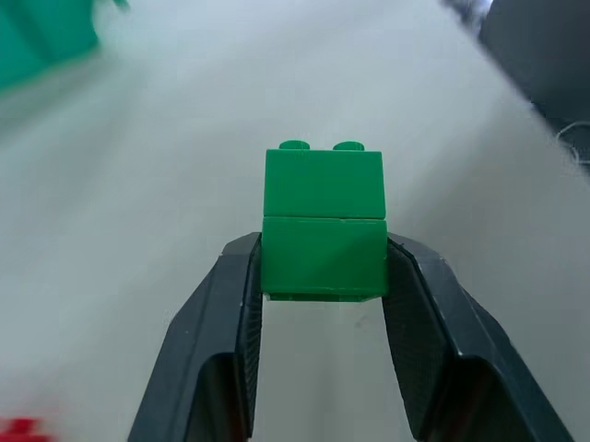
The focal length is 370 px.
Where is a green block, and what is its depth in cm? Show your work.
Location: (316, 258)
Edges: (323, 300), (325, 218)
Apparent size = sqrt((325 - 323)^2 + (300 - 218)^2) = 82 px
Actual size: about 2.1 cm
Distance = focal length * actual size / apparent size = 370 * 2.1 / 82 = 9.5 cm
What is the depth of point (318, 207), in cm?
9.5
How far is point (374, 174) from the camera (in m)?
0.098
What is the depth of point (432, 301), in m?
0.065
